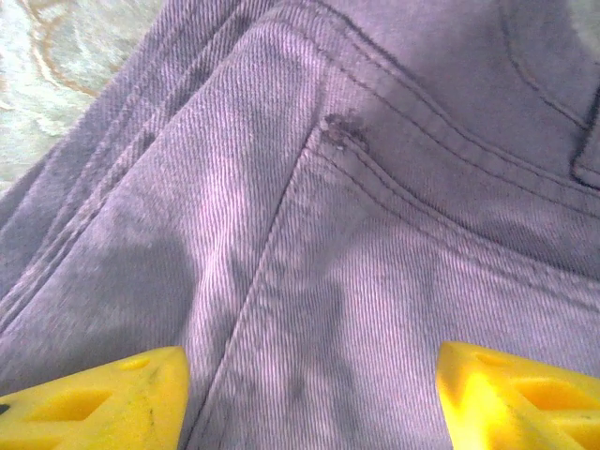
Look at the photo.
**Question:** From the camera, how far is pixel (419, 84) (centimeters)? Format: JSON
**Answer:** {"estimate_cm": 13.9}

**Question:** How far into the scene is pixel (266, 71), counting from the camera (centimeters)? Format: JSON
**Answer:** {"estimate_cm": 12.6}

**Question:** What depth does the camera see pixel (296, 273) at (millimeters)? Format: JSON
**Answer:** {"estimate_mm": 125}

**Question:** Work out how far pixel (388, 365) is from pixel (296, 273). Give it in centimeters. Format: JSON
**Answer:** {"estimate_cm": 4.8}

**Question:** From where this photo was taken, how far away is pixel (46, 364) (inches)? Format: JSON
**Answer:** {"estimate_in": 4.1}

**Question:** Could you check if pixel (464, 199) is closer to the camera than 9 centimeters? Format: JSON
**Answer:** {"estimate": false}

